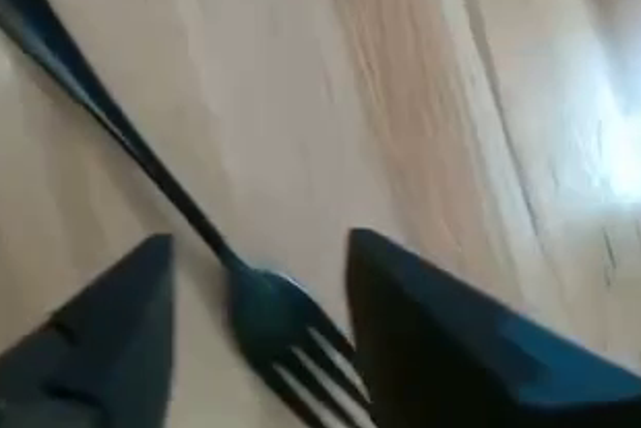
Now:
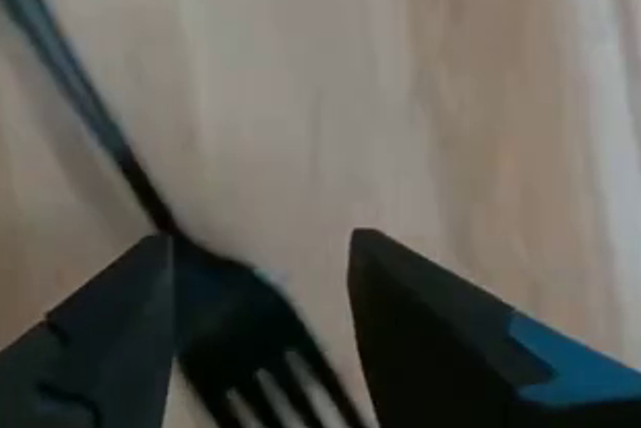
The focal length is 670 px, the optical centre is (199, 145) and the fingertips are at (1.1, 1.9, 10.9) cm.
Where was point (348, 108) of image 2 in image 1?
[326, 150]
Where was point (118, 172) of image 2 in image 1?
[181, 215]
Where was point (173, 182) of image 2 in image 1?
[219, 218]
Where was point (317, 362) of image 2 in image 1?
[333, 336]
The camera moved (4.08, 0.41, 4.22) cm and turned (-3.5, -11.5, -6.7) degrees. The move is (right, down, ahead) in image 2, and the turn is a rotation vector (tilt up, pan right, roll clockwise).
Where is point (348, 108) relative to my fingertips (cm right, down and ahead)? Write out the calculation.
Same point in image 1: (326, 150)
Lens distortion: small
Without the rotation = (326, 150) rotated by (3.5, 11.5, 6.7) degrees = (474, 132)
Disparity in x = 474 - 348 = 126 px
Pixels from centre = 474 - 199 = 275 px
Depth = (focal length · move right - pixels from centre · move ahead) / disparity = (670 · 4.08 - 275 · 4.22) / 126 = (2733.6 - 1160.5) / 126 = 1573.1 / 126 = 12.5 cm
Right of the camera = (x - centre x) · depth / focal length = (348 - 199) · 12.5 / 670 = 2.8 cm
Down from the camera = (y - centre y) · depth / focal length = (108 - 145) · 12.5 / 670 = -0.7 cm
From the fingertips = (right, down, depth) - fingertips = (2.8, -0.7, 12.5) - (1.1, 1.9, 10.9) = (1.7, -2.6, 1.6) cm
Between the fingers? no
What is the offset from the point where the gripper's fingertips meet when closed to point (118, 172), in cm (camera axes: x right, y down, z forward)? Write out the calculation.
Same point in image 1: (181, 215)
Lens distortion: small
Without the rotation = (181, 215) rotated by (3.5, 11.5, 6.7) degrees = (310, 180)
Disparity in x = 310 - 118 = 192 px
Pixels from centre = 310 - 199 = 111 px
Depth = (focal length · move right - pixels from centre · move ahead) / disparity = (670 · 4.08 - 111 · 4.22) / 192 = (2733.6 - 468.42) / 192 = 2265.18 / 192 = 11.8 cm
Right of the camera = (x - centre x) · depth / focal length = (118 - 199) · 11.8 / 670 = -1.4 cm
Down from the camera = (y - centre y) · depth / focal length = (172 - 145) · 11.8 / 670 = 0.5 cm
From the fingertips = (right, down, depth) - fingertips = (-1.4, 0.5, 11.8) - (1.1, 1.9, 10.9) = (-2.5, -1.4, 0.9) cm
Between the fingers? maybe
